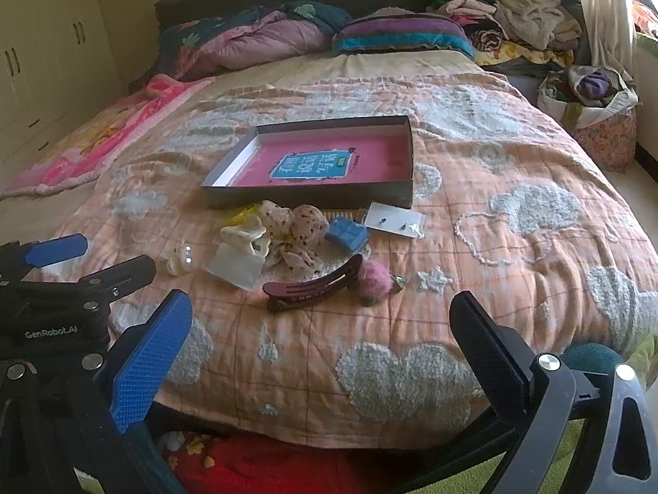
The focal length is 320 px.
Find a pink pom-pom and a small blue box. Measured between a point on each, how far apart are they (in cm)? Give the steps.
Pink pom-pom: pixel (376, 282), depth ≈ 28.8 cm
Small blue box: pixel (348, 233), depth ≈ 35.2 cm
Difference in the image plane ≈ 4.6 cm
Depth difference = 35.2 − 28.8 = 6.4 cm
Total distance = √(difference in the image plane² + depth difference²) = √(4.6² + 6.4²) = 7.9 cm
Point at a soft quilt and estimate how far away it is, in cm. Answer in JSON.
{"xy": [526, 227], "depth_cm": 33.7}
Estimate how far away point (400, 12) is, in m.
1.430
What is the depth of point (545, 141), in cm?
46.5
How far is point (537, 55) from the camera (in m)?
1.347
